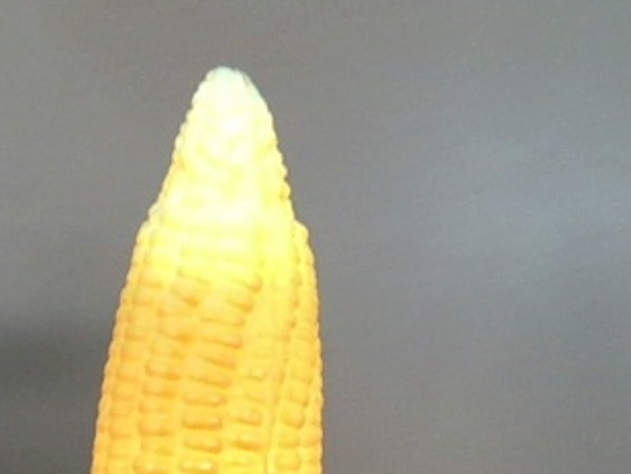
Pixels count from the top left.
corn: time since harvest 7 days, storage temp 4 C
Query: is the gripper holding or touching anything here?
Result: No gripper fingers are visible in the frame, so I can't see it holding or touching anything.
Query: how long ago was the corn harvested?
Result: The corn was harvested 7 days ago.
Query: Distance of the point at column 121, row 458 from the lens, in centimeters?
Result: 13.7 centimeters, roughly.
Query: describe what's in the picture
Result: A yellow ear of corn with a pale, brightly lit tip stands out against a plain, blurry grey background.
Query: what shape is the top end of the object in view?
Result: It tapers to a narrow, rounded tip.
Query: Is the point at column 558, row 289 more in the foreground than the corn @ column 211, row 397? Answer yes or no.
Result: no
